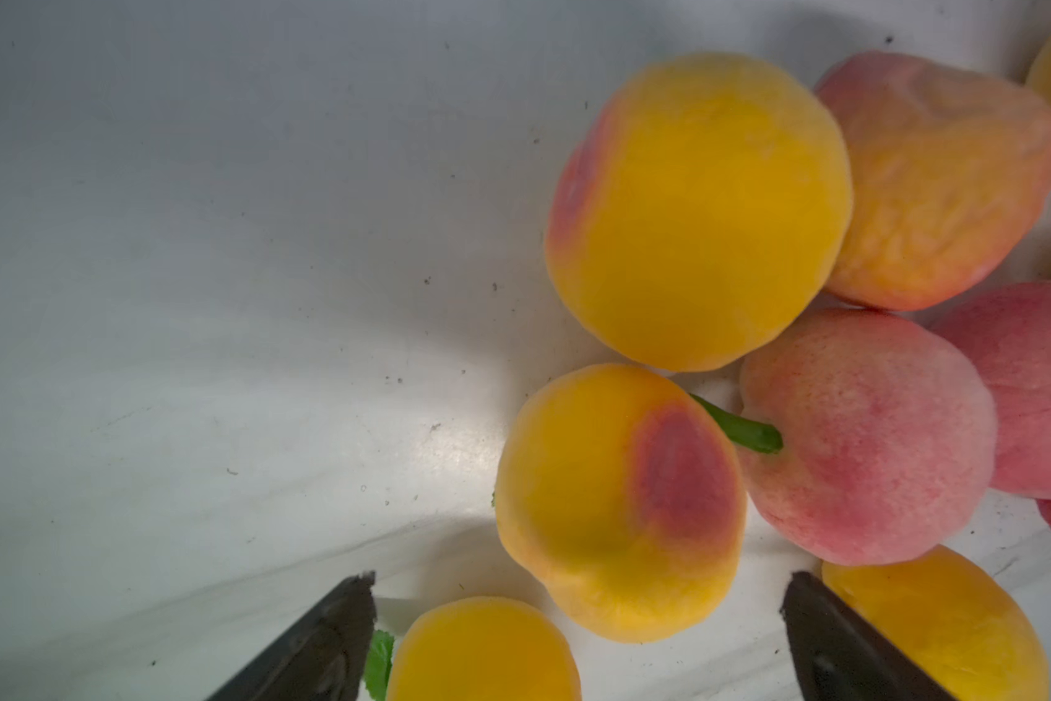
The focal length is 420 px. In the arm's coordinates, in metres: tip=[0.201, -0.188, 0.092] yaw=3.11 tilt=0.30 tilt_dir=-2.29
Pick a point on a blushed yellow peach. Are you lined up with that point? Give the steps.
Blushed yellow peach: at (615, 503)
Spot straight below the gripper: (557, 550)
Offset right in the image ≈ 0.015 m
Offset up in the image ≈ 0.011 m
Image right, in the arm's axes = (cos(yaw), sin(yaw)) = (cos(3.11), sin(3.11)) = (-1.000, 0.032)
Image up, in the arm's axes = (-sin(yaw), cos(yaw)) = (-0.032, -1.000)
Move = offset right × image right + offset up × image up = 0.015 × (-1.000, 0.032) + 0.011 × (-0.032, -1.000) = (-0.015, -0.011) m
Goal = tip + move = (0.201, -0.188) + (-0.015, -0.011) = (0.186, -0.199) m
Length of the move = √((-0.015)² + (-0.011)²) = 0.019 m
Lined up (within 0.02 m)? 0.019 < 0.02, so yes
